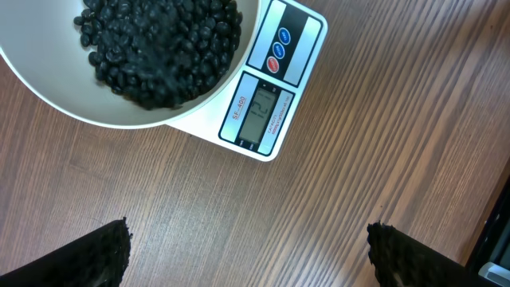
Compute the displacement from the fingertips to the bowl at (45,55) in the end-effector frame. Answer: Approximately 148 mm left, 49 mm up and 118 mm forward.
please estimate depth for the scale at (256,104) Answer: It's roughly 250 mm from the lens.
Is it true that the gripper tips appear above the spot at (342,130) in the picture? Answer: No.
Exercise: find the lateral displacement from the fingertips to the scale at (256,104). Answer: I'd say 1 mm right.
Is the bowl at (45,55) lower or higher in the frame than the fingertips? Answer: In the frame, the bowl at (45,55) appears higher than the fingertips.
